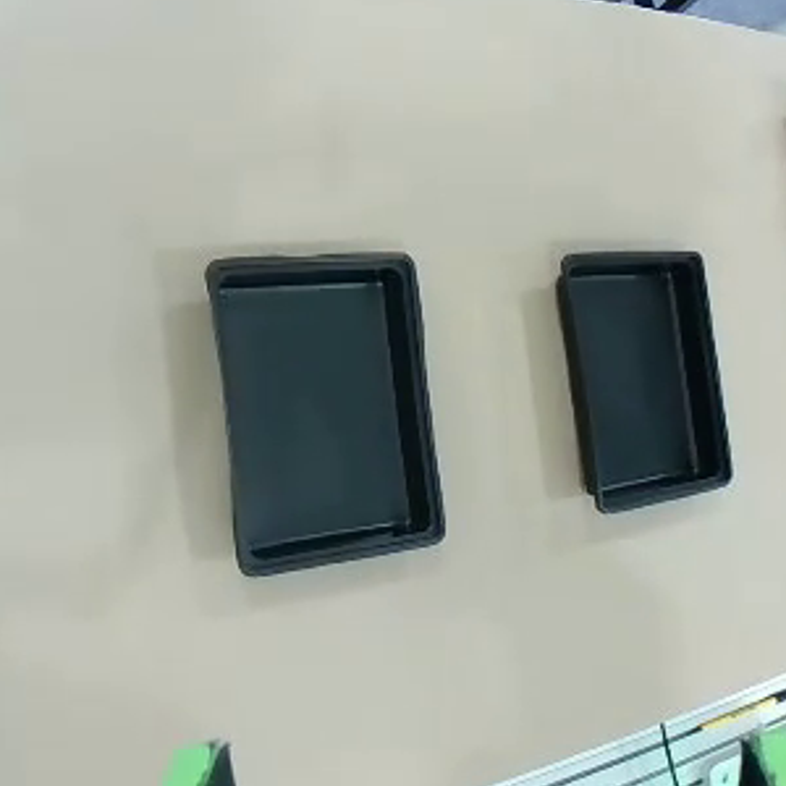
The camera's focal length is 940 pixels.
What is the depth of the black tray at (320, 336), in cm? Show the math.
Physical size: about 19.0 cm
Edges: (309, 258), (342, 560)
Apparent size = sqrt((342 - 309)^2 + (560 - 258)^2) = 304 px
Distance = focal length * physical size / apparent size = 940 * 19.0 / 304 = 58.8 cm
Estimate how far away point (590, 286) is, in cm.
70.6
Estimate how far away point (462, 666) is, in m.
0.652
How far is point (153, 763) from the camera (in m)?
0.543
